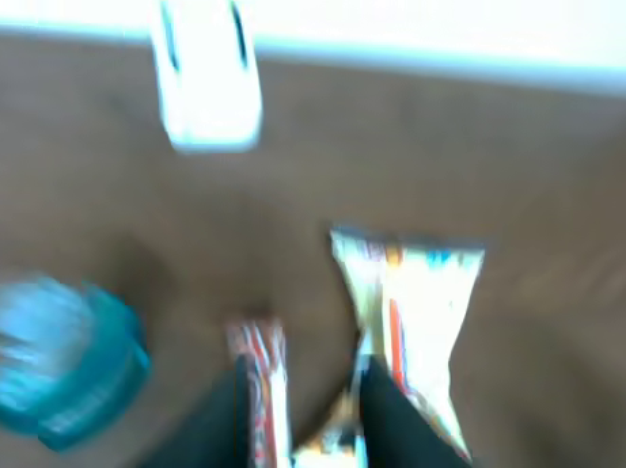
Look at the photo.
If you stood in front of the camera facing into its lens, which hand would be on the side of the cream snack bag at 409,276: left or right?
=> Left.
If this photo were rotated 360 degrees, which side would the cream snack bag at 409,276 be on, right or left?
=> Right.
